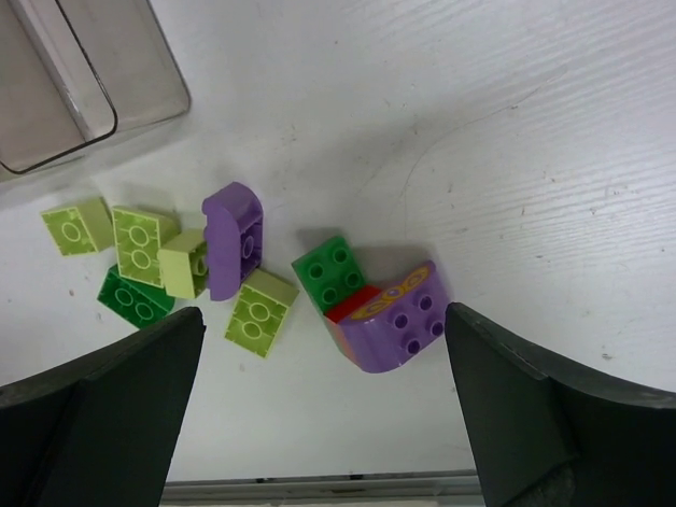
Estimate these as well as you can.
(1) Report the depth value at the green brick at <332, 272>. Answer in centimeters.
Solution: 23.4
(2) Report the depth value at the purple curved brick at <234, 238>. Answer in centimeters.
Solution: 22.4
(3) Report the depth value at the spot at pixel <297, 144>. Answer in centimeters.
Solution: 22.6
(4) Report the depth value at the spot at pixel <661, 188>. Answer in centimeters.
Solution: 19.2
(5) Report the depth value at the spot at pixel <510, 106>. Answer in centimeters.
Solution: 19.3
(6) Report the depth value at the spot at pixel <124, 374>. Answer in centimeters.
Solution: 9.3
